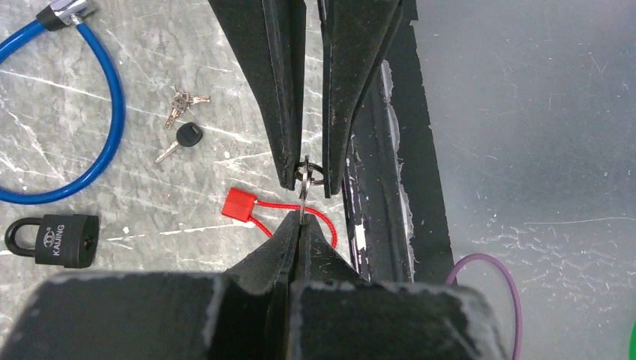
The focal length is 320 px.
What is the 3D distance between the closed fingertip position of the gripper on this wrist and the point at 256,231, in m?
0.247

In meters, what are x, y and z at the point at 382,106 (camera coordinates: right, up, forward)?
(0.084, 0.097, 0.417)

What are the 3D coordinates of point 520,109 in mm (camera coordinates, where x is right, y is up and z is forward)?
(275, 98, 435)

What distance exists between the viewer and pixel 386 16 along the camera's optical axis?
0.256 ft

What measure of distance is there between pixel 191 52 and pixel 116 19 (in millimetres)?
101

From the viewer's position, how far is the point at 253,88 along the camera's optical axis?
3.82 inches

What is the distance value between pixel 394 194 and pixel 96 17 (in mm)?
428

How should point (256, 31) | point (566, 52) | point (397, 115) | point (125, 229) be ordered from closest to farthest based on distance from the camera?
point (256, 31) → point (125, 229) → point (397, 115) → point (566, 52)

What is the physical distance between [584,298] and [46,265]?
0.650m

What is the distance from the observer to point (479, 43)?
1.447ft

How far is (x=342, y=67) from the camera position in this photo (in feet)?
0.288

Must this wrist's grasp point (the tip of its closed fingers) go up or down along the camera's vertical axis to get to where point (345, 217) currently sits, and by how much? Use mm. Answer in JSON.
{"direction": "down", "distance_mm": 26}

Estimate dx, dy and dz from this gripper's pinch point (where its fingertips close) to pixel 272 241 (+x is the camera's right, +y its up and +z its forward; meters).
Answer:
(-0.008, -0.002, -0.045)

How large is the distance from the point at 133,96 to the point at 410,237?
14.87 inches

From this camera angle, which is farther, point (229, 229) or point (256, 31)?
point (229, 229)

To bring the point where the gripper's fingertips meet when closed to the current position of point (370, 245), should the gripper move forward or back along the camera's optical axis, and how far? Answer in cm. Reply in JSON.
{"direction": "forward", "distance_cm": 24.5}

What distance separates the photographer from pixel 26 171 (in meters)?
0.365

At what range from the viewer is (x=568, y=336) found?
403 mm

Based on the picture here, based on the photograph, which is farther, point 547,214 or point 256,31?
point 547,214

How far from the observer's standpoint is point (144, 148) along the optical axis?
38.2cm

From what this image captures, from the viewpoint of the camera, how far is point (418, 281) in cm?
39.0

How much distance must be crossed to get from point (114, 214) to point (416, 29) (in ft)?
1.457

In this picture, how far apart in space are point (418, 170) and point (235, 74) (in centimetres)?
25.9

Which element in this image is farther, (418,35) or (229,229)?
(418,35)

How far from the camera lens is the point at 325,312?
0.105 ft

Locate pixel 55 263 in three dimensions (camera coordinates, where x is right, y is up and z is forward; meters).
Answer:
(-0.275, -0.086, 0.336)

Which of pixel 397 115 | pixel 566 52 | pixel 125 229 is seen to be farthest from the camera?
pixel 566 52
